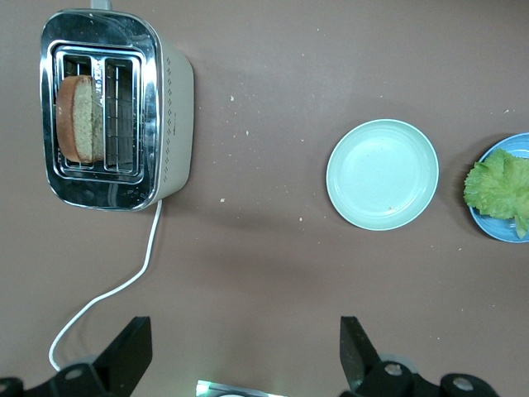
(1) If the robot was trying to centre the toaster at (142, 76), did its aim overshoot to the left?
Solution: No.
(2) Would pushing the toaster toward the gripper mean moving it rightward in the camera's view?
Solution: Yes.
